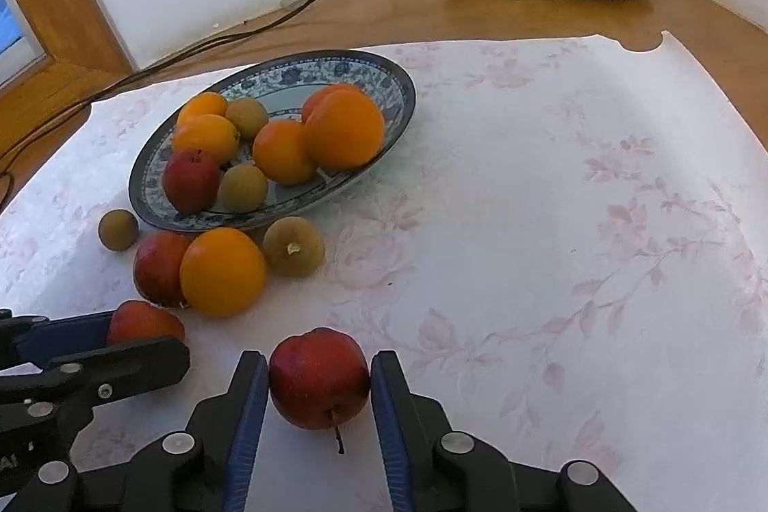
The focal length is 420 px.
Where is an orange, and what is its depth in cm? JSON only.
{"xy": [224, 267], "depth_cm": 15.7}
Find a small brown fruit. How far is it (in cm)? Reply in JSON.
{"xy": [293, 245], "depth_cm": 16.4}
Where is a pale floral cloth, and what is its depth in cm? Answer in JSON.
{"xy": [578, 251], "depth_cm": 14.4}
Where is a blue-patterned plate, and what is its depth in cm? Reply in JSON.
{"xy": [285, 81], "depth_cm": 28.6}
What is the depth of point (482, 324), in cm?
14.0
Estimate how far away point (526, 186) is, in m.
0.172
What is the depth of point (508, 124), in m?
0.202
